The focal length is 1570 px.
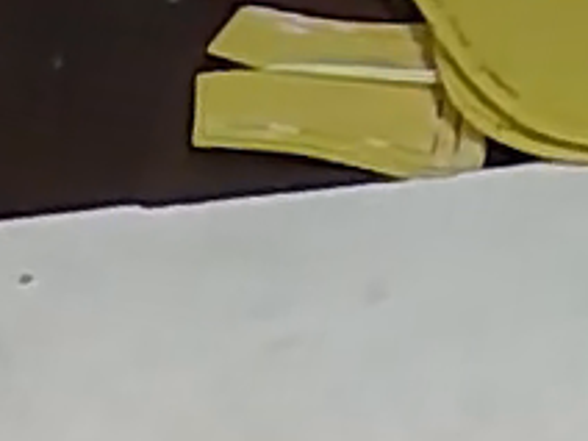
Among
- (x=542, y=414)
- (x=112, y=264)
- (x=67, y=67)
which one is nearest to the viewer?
(x=542, y=414)

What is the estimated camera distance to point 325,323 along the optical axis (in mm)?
377

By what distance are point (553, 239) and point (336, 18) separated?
140 mm

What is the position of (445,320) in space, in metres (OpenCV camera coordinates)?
(0.036, 0.024, 0.375)

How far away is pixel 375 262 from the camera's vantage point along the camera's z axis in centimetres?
39.7

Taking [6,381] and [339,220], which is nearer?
[6,381]

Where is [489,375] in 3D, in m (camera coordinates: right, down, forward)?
(0.045, 0.036, 0.358)

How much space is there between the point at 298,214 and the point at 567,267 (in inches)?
2.95

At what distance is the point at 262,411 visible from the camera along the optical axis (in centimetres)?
35.0

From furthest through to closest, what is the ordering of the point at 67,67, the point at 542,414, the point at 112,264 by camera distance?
the point at 67,67, the point at 112,264, the point at 542,414

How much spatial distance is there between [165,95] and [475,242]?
116 mm

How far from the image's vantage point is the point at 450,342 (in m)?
0.368

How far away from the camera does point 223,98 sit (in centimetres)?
45.9

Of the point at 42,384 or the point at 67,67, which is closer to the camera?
the point at 42,384

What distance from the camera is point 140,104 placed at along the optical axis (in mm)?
473

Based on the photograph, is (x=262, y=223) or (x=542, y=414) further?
(x=262, y=223)

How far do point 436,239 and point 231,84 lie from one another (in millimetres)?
93

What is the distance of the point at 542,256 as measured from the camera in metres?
0.390

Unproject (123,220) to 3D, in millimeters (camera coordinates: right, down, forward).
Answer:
(-45, 0, 417)

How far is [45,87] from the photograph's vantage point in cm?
49.5

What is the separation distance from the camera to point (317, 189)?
431 millimetres

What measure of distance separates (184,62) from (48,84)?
45 mm
